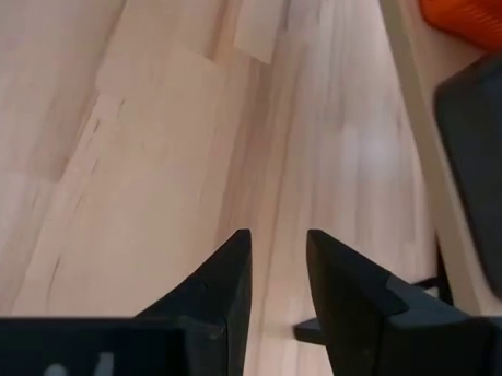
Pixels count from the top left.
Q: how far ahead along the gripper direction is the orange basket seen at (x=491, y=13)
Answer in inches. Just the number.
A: 4.6
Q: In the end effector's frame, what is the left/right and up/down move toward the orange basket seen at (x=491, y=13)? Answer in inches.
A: 4.7 right, 3.0 up
